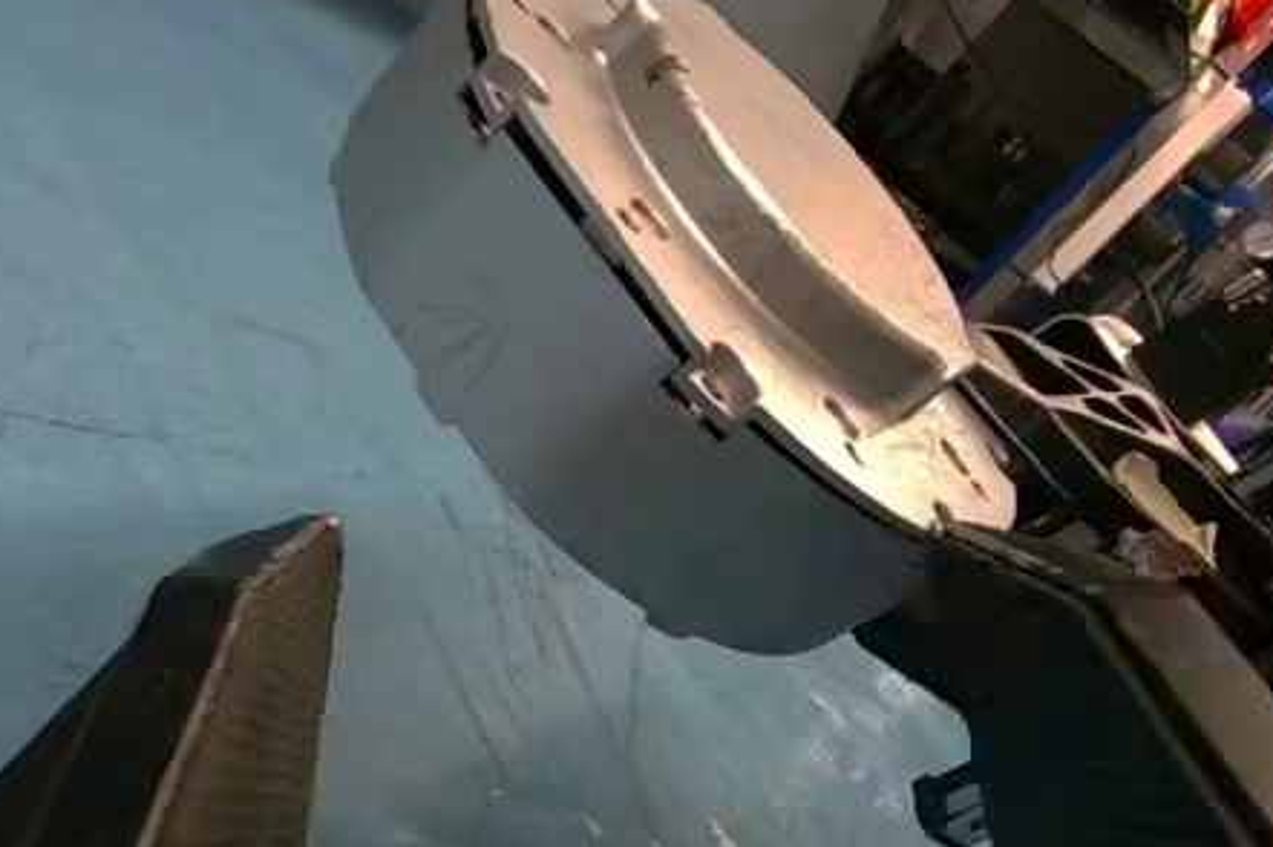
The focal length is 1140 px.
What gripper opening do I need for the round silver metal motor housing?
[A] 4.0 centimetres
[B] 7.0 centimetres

B

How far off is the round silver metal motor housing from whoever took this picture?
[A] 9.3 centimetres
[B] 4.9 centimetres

A

